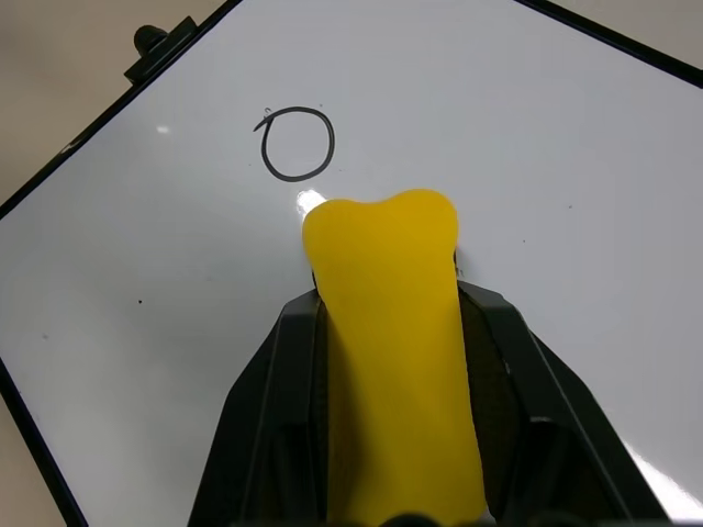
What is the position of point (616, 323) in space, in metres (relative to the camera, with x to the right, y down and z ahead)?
(0.064, 0.014, 0.102)

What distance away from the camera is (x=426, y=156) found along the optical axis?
0.409 feet

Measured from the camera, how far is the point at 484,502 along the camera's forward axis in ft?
0.26

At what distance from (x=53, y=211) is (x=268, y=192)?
0.254 ft

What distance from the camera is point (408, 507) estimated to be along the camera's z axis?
0.262 ft

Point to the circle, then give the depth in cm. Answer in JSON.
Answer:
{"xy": [299, 144], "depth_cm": 13.5}

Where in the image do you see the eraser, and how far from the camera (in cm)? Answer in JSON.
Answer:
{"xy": [390, 320], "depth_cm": 8.8}

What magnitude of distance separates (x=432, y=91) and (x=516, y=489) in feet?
0.35

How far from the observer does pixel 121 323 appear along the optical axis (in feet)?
0.42

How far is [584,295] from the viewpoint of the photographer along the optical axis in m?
0.11

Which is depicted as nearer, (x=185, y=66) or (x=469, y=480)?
(x=469, y=480)

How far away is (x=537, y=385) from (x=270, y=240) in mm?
84

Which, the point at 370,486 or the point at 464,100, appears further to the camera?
the point at 464,100

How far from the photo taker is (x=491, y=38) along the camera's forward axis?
13.1cm

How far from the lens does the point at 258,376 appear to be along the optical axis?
7.0cm

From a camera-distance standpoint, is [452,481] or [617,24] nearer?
[452,481]

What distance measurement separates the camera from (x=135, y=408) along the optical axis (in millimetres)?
118

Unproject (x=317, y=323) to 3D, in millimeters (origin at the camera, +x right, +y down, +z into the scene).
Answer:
(-5, 11, 82)

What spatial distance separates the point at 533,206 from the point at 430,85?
0.05m
